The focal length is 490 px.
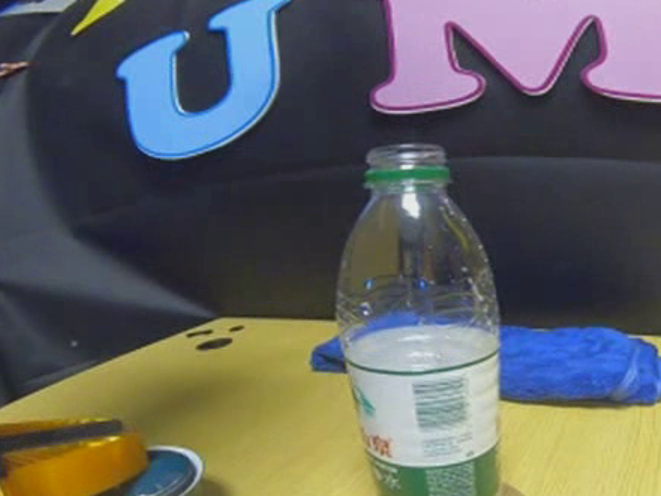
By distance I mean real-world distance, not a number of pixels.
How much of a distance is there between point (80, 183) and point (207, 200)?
0.853 ft

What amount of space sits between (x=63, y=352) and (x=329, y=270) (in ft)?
1.77

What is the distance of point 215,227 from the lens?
782 millimetres

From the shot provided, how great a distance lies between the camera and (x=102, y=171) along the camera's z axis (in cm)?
79.5

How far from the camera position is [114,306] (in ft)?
2.67

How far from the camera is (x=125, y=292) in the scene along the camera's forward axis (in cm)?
80.9

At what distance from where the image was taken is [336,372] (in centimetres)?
50.0

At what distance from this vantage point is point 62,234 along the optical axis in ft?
2.65

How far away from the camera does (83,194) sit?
2.626 ft

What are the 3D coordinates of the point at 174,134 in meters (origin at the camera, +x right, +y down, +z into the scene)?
(-0.261, -0.229, 0.776)

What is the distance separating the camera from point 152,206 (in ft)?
2.60

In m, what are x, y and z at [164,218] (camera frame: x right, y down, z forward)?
(-0.274, -0.074, 0.793)

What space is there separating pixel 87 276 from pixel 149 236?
0.15 m

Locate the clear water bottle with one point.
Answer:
(421, 378)
